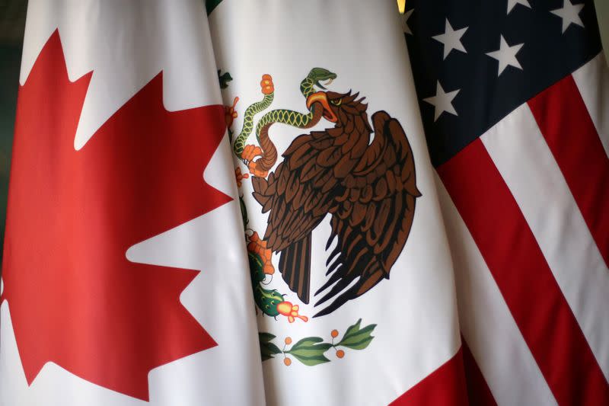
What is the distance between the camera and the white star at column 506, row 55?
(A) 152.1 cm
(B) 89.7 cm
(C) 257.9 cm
(B)
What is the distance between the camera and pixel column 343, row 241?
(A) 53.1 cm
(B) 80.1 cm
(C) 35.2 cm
(B)
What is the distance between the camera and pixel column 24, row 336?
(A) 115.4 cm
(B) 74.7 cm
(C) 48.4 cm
(B)
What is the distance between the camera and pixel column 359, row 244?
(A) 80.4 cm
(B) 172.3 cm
(A)
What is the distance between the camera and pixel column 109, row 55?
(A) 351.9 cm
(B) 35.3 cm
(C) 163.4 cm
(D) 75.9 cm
(D)
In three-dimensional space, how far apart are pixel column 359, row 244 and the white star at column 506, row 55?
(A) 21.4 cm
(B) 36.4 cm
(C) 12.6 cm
(B)
